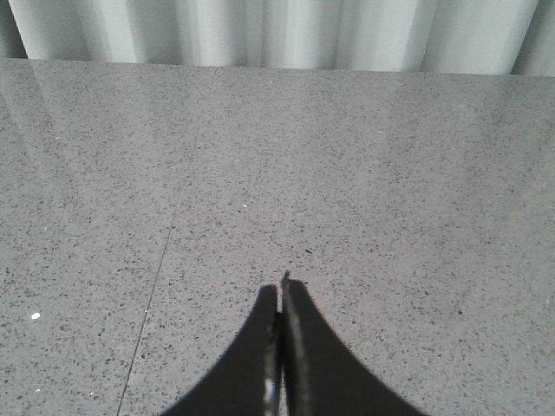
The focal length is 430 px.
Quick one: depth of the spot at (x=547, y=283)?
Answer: 0.352 meters
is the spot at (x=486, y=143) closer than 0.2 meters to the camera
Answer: no
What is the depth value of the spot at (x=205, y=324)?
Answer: 0.313 meters
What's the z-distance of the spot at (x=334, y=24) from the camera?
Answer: 0.615 meters
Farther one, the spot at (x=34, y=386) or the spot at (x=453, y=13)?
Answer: the spot at (x=453, y=13)
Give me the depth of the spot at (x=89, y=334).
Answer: 0.305 meters
